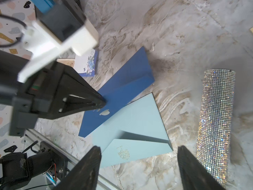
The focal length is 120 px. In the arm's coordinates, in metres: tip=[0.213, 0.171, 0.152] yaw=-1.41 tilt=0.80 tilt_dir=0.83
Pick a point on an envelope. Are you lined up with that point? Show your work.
Envelope: at (134, 118)
Spot straight below the gripper: (181, 124)
Gap right in the image ≈ -0.104 m
Gap up in the image ≈ 0.003 m
Image right, in the arm's axes = (cos(yaw), sin(yaw)) = (cos(-1.41), sin(-1.41)) = (0.160, -0.987)
Image up, in the arm's axes = (-sin(yaw), cos(yaw)) = (0.987, 0.160)
Move = gap right * image right + gap up * image up = -0.104 * (0.160, -0.987) + 0.003 * (0.987, 0.160) = (-0.014, 0.103) m
Goal = tip + move = (0.213, 0.171) + (-0.014, 0.103) = (0.199, 0.274) m
Distance to move = sqrt((-0.014)^2 + 0.103^2) = 0.104 m
Lined up (within 0.02 m)? 0.104 >= 0.02, so no
